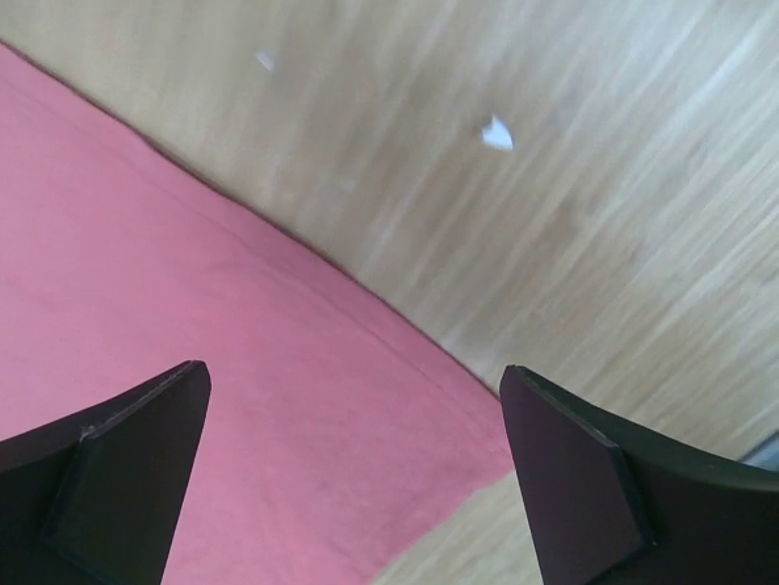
Best lateral move for the gripper to clear the pink cloth at pixel column 97, row 270: right.
To reach the small white scrap at pixel column 494, row 134, the pink cloth at pixel column 97, row 270 would have to move horizontally in the image, toward the right.
Toward the small white scrap at pixel column 494, row 134, the pink cloth at pixel column 97, row 270 must move in the image in this vertical direction: up.
